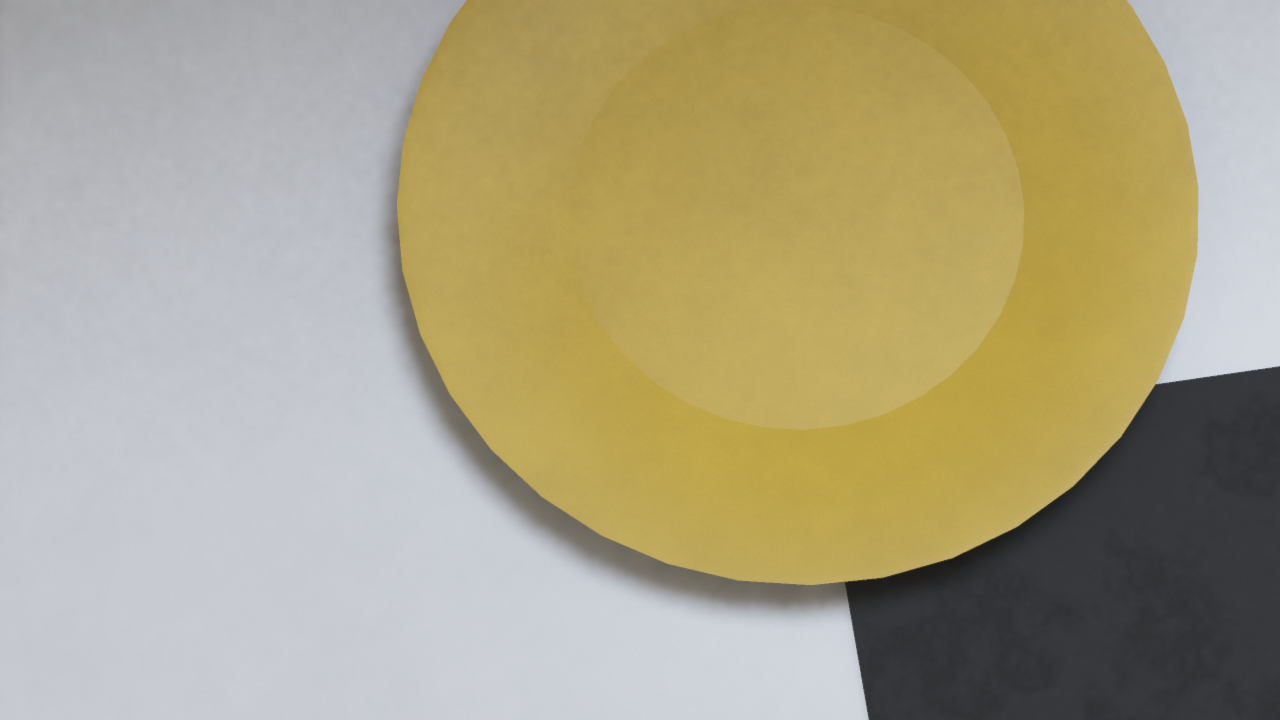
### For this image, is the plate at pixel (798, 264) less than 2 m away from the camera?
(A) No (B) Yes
B

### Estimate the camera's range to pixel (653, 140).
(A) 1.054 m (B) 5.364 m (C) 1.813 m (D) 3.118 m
A

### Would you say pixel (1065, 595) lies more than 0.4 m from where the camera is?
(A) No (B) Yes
B

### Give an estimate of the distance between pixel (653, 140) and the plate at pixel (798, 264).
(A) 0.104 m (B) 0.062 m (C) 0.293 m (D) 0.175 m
B

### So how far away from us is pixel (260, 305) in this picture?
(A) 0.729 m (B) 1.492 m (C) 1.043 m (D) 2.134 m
C

